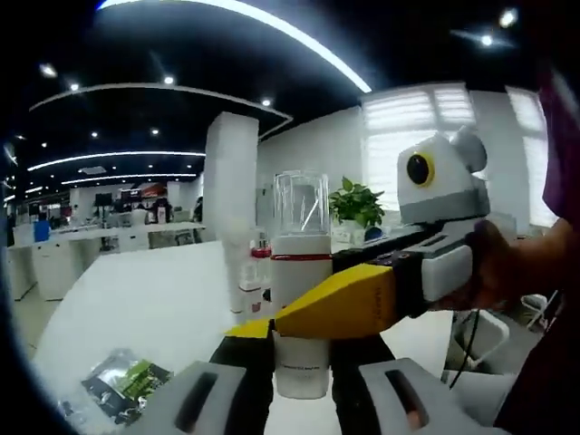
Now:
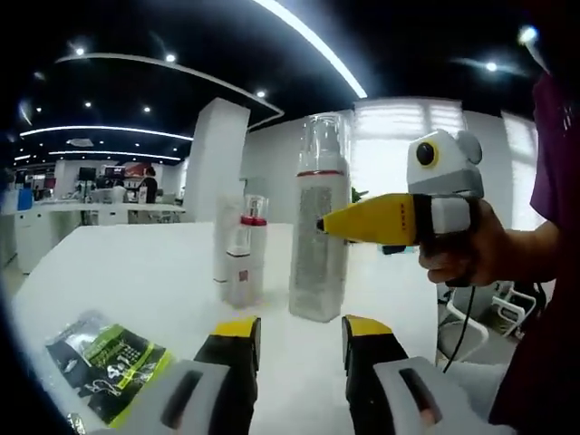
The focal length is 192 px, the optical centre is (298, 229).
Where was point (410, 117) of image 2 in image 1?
[416, 105]
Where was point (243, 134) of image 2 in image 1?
[254, 144]
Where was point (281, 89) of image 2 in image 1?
[286, 95]
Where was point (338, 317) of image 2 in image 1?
hidden
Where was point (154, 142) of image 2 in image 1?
[167, 162]
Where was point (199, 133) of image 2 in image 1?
[210, 149]
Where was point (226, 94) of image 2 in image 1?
[231, 107]
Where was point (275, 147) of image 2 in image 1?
[289, 153]
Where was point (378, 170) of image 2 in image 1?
[393, 165]
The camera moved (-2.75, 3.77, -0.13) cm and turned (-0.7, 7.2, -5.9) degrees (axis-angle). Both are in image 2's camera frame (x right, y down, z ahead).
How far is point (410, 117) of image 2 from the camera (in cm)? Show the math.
Match in image 1: (416, 105)
Lens distortion: too large to triangulate
Estimated depth ≈ 194.2 cm
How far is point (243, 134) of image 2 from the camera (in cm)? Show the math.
Match in image 1: (254, 144)
Lens distortion: too large to triangulate
Estimated depth ≈ 275.5 cm
